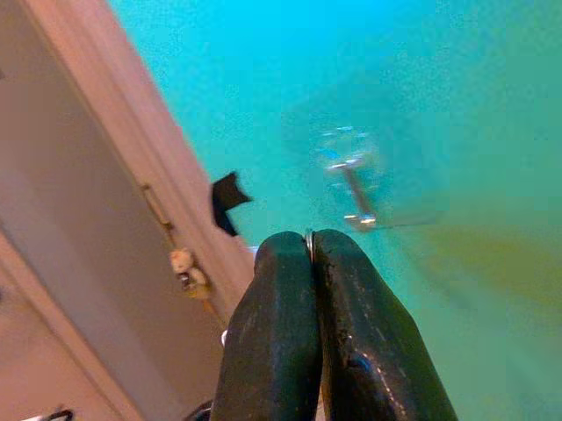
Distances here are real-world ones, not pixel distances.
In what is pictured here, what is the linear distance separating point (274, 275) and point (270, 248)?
0.012 meters

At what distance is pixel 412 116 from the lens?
96 millimetres

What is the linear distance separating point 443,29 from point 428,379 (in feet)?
0.243

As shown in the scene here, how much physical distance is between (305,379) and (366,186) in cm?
7.4

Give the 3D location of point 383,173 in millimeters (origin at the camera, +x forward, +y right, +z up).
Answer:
(110, 32, 10)

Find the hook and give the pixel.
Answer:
[351, 180]

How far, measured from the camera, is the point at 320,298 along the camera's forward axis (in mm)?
72

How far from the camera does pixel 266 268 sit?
74 millimetres

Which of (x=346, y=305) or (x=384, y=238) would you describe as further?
(x=384, y=238)

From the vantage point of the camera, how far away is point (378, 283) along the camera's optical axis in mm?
70

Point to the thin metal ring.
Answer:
(309, 239)

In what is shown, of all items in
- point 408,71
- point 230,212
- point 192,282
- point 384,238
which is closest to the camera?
point 408,71

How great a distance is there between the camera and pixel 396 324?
6.2 centimetres

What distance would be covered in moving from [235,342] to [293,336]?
1.0 centimetres

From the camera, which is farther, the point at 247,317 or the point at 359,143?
the point at 359,143

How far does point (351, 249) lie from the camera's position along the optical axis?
0.079m

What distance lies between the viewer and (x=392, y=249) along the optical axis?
0.125 m

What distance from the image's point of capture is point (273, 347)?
57 millimetres

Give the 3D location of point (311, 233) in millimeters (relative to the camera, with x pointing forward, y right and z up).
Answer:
(93, 8, -7)
